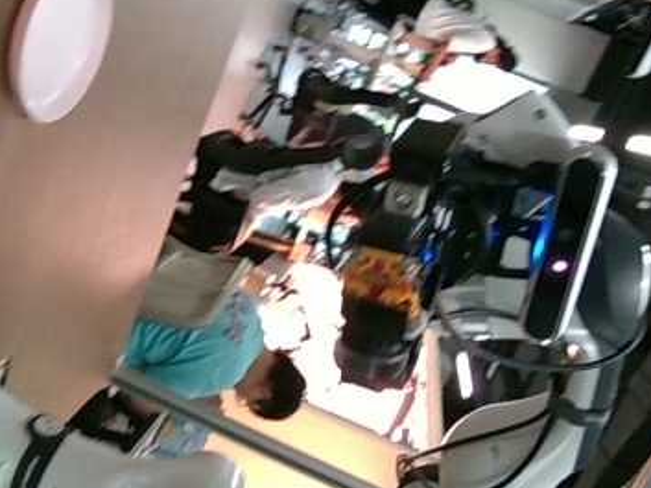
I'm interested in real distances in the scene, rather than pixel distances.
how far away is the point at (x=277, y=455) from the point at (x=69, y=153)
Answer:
Just about 42.3 inches.
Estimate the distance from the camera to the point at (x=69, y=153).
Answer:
That's 35.5 inches.
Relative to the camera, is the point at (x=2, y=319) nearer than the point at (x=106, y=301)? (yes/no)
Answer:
Yes.
